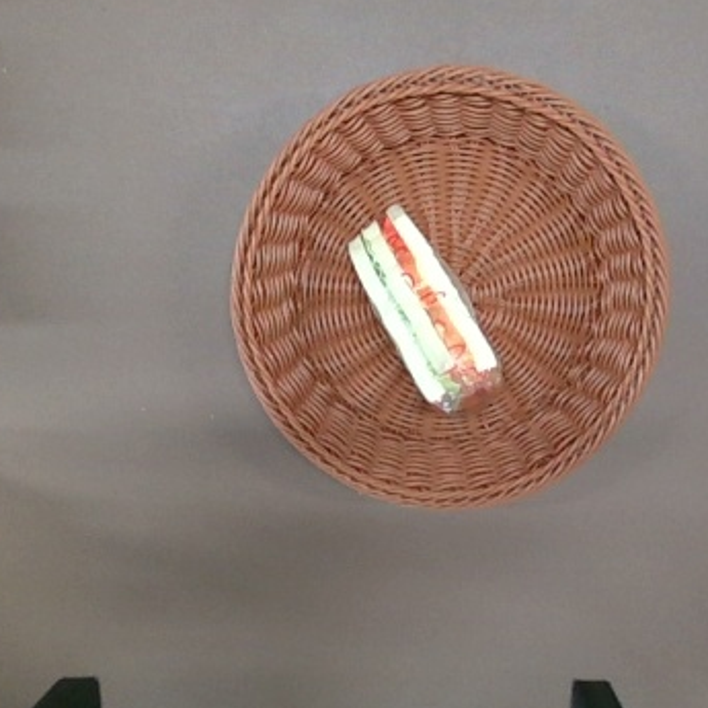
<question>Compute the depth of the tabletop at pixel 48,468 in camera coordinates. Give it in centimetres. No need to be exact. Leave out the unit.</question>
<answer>62</answer>
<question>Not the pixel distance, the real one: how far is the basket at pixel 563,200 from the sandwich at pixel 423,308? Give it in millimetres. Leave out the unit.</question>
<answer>147</answer>
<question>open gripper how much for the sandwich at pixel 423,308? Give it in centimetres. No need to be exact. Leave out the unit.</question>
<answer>5</answer>
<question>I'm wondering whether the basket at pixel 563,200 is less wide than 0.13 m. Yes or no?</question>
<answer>No.</answer>
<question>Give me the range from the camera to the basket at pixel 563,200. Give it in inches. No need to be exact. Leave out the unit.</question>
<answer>22</answer>
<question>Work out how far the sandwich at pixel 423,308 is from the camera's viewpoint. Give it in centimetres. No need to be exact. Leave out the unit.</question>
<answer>50</answer>
